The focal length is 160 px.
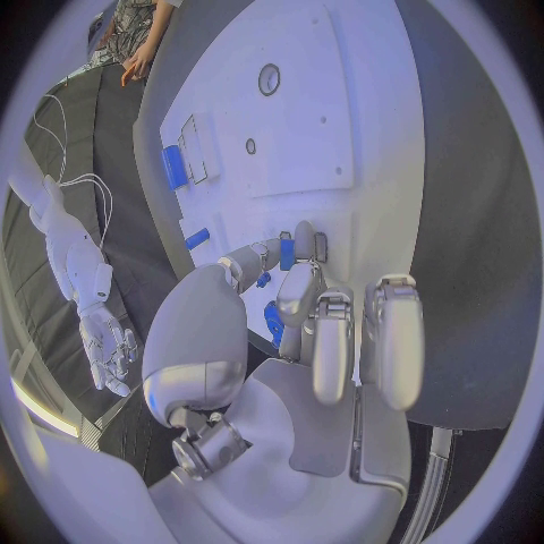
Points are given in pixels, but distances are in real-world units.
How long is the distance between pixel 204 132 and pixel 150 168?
37.3cm

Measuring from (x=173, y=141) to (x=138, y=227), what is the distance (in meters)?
0.86

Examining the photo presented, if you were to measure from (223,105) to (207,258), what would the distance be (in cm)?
21.4

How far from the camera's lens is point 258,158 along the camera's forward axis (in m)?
0.13

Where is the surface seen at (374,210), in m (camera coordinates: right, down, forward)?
(0.076, -0.037, 0.097)

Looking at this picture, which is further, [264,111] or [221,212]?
[221,212]

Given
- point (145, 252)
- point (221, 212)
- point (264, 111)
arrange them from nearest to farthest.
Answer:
point (264, 111) → point (221, 212) → point (145, 252)

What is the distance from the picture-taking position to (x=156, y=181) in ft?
1.13

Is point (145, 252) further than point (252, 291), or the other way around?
point (145, 252)

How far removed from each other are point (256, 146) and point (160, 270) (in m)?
1.13

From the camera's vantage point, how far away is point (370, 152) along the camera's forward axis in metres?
0.08

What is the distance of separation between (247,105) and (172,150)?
0.547 ft

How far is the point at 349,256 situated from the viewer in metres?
0.12

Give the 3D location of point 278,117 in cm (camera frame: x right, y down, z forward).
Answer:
(0.4, -10.1, 10.1)

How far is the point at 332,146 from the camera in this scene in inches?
3.54

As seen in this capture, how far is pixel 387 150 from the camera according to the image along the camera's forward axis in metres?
0.07

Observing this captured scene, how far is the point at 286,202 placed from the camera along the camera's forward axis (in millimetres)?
139

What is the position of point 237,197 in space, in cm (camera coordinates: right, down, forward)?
(-4.3, -7.3, 17.6)

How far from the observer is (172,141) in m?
0.21

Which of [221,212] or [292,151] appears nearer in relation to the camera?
[292,151]

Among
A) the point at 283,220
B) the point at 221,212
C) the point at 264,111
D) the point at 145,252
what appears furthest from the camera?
the point at 145,252

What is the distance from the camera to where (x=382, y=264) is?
0.358 ft

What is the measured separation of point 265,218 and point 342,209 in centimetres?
8.1
